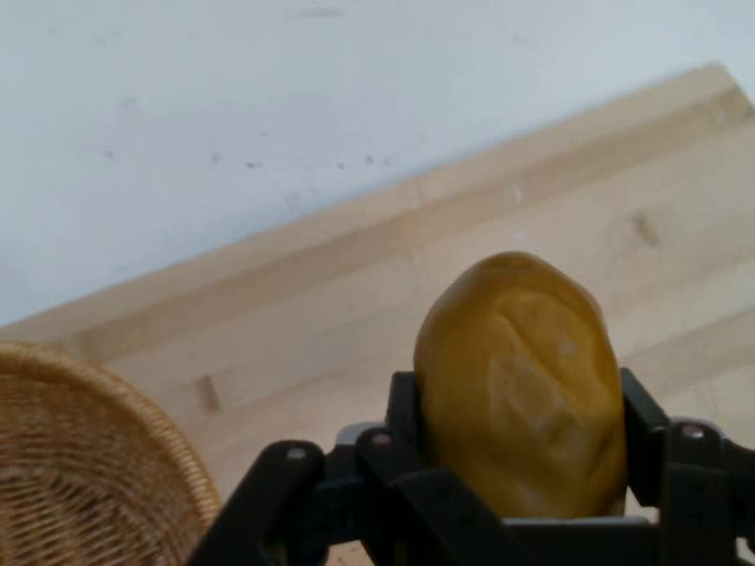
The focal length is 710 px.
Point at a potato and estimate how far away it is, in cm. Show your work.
Location: (519, 383)
Opposite edges: (420, 395), (620, 378)
Span in pixels = √((620 − 420)² + (395 − 378)²) = 201 px
Real span ≈ 4.4 cm
Depth = focal length × real span / span in pixels = 710 × 4.4 / 201 = 15.5 cm
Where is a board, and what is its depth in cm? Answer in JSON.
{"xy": [355, 307], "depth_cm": 39.1}
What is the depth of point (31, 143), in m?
0.465
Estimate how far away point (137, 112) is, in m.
0.469
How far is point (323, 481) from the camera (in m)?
0.132
